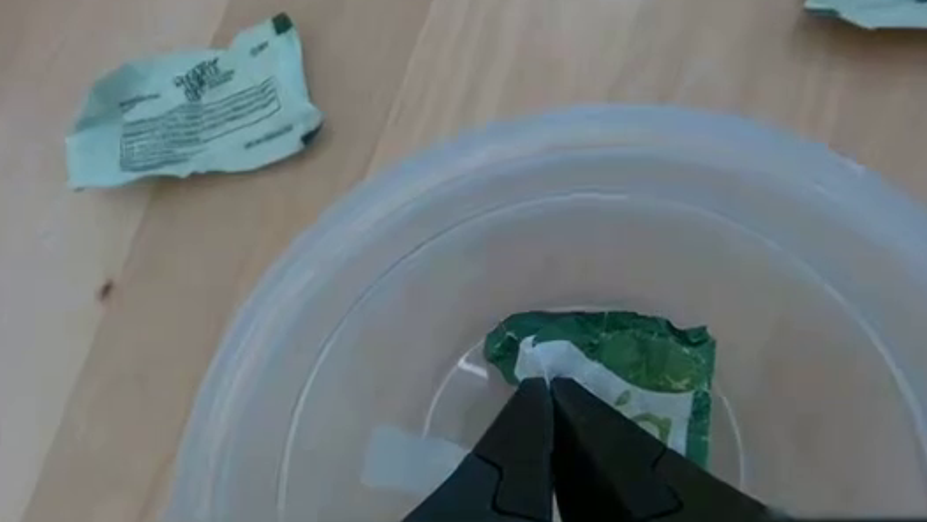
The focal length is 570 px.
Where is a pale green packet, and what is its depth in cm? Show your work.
Location: (198, 111)
Endpoints: (67, 156), (303, 79)
Span in the image = sqrt((303 - 67)^2 + (156 - 79)^2) = 248 px
True span: about 5.8 cm
Depth = focal length * true span / span in the image = 570 * 5.8 / 248 = 13.3 cm
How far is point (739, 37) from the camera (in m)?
0.123
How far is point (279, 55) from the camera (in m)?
0.128
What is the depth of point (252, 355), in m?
0.123
